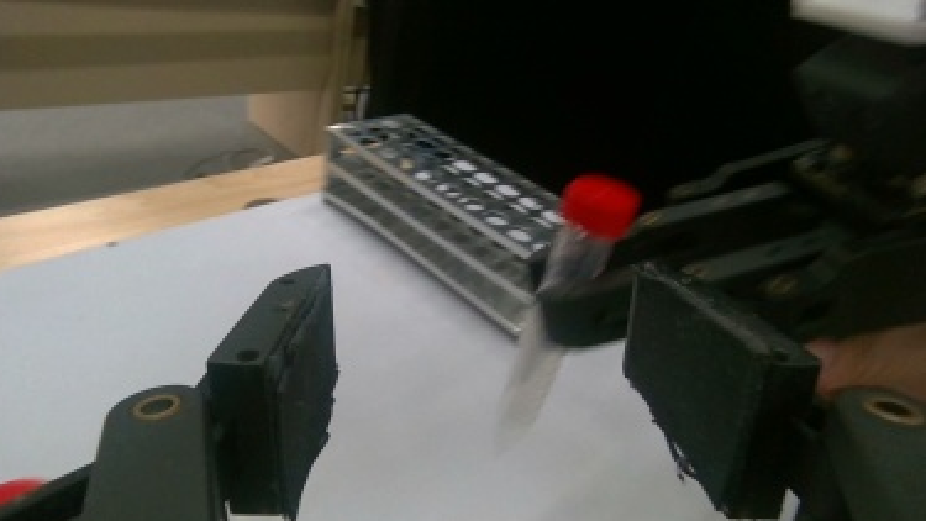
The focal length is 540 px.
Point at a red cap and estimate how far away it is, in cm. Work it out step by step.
Pixel: (598, 198)
Edges: (563, 193), (633, 216)
Size in pixels = √((633 - 563)² + (216 - 193)²) = 74 px
True size ≈ 2.2 cm
Depth = focal length · true size / size in pixels = 540 · 2.2 / 74 = 16.1 cm
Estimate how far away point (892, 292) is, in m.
0.143
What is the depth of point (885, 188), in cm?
16.1
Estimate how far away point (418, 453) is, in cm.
30.7
